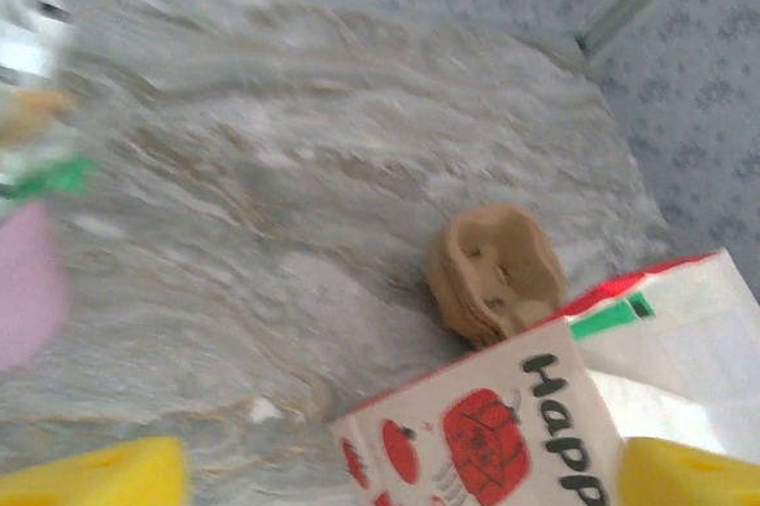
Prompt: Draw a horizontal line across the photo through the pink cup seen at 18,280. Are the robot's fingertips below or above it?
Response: below

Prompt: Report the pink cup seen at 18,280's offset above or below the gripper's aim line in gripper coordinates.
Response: down: 35 millimetres

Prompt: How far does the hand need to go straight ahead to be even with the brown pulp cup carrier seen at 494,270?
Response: 349 millimetres

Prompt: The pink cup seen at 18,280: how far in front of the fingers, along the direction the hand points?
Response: 146 millimetres

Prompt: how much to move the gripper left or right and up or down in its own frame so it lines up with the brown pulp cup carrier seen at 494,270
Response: right: 87 millimetres, down: 123 millimetres

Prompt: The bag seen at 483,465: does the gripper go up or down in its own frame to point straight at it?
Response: down

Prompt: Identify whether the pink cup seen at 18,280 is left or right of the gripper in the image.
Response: left

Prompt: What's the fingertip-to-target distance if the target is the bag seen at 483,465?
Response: 151 millimetres

